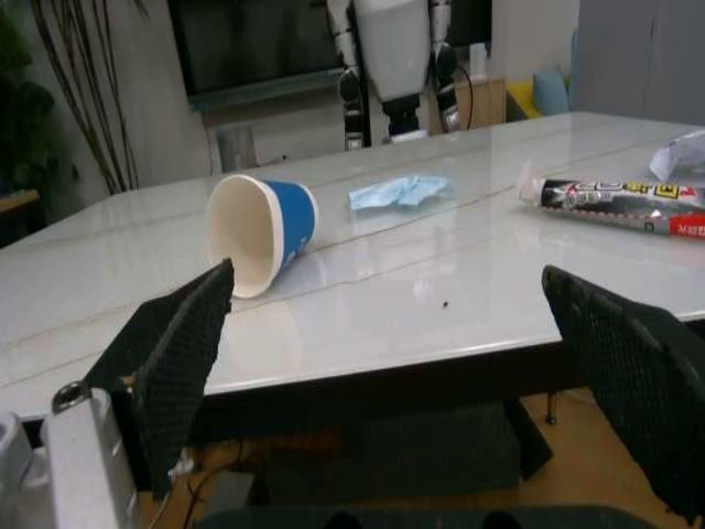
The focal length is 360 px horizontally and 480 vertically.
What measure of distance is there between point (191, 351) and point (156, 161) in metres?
2.825

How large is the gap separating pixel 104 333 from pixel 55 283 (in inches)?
8.22

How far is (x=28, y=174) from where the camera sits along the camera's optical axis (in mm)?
2173

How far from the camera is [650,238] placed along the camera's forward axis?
0.326 metres

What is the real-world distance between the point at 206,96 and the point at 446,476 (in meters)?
2.149

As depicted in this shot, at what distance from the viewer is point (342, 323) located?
0.979ft

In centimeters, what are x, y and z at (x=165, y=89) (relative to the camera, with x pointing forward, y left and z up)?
(238.7, 123.6, 89.8)

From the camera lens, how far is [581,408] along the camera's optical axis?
1233 millimetres

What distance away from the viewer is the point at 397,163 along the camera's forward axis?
75.0 cm

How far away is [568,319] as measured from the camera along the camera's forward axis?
0.107 metres

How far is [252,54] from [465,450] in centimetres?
206.9

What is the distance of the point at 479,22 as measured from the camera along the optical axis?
2.135m

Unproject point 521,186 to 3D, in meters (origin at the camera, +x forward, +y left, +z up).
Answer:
(0.417, -0.200, 0.071)

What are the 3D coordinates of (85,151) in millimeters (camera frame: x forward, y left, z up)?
(2479, 1849, 613)

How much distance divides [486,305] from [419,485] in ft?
2.983

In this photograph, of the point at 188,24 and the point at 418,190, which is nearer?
the point at 418,190

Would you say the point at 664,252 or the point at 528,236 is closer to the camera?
the point at 664,252

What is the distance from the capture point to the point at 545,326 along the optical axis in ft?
0.832

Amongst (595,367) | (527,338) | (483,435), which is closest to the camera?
(595,367)

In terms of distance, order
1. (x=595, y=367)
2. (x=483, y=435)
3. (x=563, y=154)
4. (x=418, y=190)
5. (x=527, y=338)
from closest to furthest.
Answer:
(x=595, y=367)
(x=527, y=338)
(x=418, y=190)
(x=563, y=154)
(x=483, y=435)

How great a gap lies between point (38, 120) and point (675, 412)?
297.4 centimetres

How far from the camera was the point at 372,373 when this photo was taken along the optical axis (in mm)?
250

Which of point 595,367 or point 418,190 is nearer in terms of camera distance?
point 595,367
